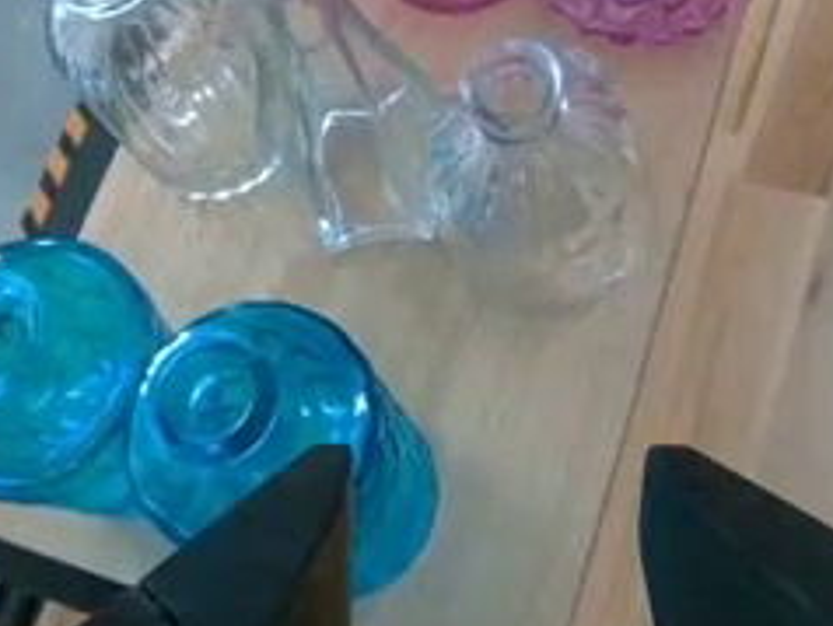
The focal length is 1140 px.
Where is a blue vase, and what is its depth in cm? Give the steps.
Pixel: (40, 330)
Endpoints: (7, 497), (54, 239)
Size in the image = sqrt((54 - 7)^2 + (497 - 239)^2) = 262 px
Real size: about 6.6 cm
Depth = focal length * real size / size in the image = 1140 * 6.6 / 262 = 28.7 cm
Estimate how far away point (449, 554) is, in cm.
32.4
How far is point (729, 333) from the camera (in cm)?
48.1
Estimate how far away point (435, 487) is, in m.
0.33
